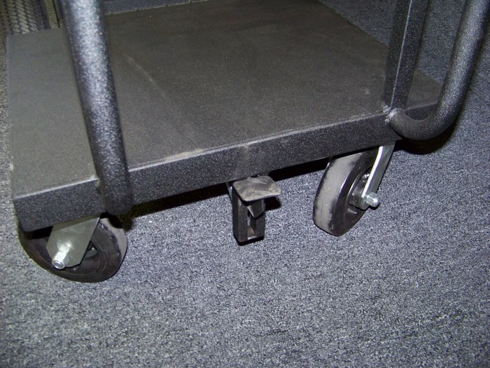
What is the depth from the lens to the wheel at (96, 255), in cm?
69.4
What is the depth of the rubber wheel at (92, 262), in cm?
69.4
